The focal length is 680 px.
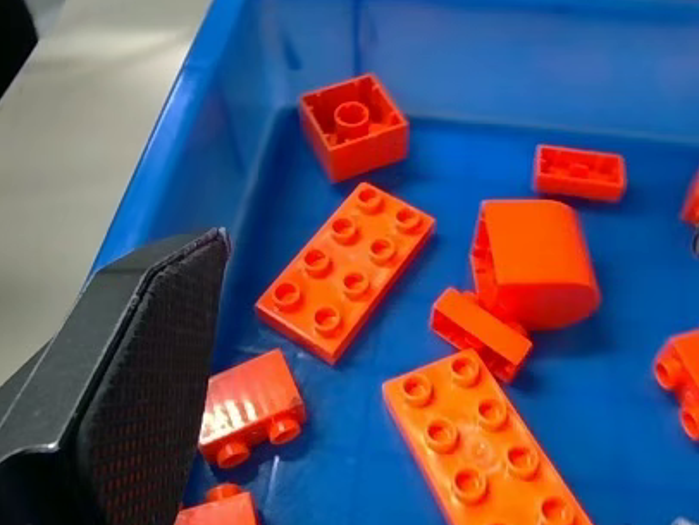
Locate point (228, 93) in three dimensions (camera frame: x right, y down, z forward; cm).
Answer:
(-4.0, -5.7, 22.5)

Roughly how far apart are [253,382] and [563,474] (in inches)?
3.58

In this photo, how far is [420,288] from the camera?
0.23 metres

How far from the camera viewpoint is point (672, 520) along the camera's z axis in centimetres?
18.7

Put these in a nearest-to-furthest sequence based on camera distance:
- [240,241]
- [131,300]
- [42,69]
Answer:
[131,300] → [240,241] → [42,69]

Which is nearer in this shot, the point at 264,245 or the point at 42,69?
the point at 264,245

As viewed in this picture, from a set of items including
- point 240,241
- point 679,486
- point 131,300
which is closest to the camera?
point 131,300

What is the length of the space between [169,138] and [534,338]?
0.13m

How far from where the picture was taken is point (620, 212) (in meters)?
0.24

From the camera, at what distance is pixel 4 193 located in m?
0.26

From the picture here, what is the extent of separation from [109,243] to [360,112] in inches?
4.41

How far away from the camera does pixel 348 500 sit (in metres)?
0.19

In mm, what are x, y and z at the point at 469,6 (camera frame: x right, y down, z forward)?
(42, -90, 231)

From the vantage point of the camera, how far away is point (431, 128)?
26.8 cm

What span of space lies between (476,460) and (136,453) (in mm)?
132

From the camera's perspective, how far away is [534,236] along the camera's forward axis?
0.20 m

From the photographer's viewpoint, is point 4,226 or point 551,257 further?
point 4,226

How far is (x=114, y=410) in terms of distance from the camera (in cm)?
6.5

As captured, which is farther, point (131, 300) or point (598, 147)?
point (598, 147)

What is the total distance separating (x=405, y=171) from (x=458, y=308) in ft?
0.23

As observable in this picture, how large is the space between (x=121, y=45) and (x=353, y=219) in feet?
0.51

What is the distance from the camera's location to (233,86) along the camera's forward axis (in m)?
0.23

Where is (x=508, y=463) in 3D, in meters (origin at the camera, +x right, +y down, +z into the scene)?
(0.042, 0.052, 0.181)
